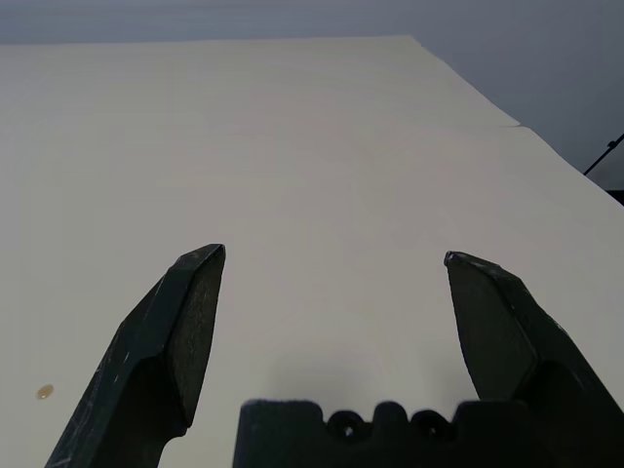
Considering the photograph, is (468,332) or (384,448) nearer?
(384,448)

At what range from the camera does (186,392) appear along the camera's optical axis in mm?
86

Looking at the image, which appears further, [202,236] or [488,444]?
[202,236]

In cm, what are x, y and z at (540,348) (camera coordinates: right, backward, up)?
(4.7, -7.6, -2.3)

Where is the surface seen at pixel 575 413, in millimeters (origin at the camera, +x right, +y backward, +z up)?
(48, -68, -32)

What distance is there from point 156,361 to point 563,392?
3.06 inches

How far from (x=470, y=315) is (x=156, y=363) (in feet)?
0.26

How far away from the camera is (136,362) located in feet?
0.23

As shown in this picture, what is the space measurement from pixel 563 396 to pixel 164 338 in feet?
0.25

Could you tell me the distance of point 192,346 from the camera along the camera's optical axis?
9.1 centimetres

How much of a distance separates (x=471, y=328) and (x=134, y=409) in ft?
0.27

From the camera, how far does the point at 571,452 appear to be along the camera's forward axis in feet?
0.22

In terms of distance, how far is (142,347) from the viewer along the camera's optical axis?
7.4cm

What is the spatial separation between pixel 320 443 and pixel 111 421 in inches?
1.34

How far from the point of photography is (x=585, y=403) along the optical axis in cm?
6.6

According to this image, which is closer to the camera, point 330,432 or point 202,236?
point 330,432

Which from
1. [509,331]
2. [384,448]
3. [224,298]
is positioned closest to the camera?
[384,448]

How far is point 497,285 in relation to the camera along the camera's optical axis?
0.09m

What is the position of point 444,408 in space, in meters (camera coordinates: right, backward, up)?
(0.067, -0.186, -0.085)

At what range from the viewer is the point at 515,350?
0.08 meters

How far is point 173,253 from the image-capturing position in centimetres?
27.4

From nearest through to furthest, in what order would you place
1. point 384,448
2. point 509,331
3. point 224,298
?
1. point 384,448
2. point 509,331
3. point 224,298
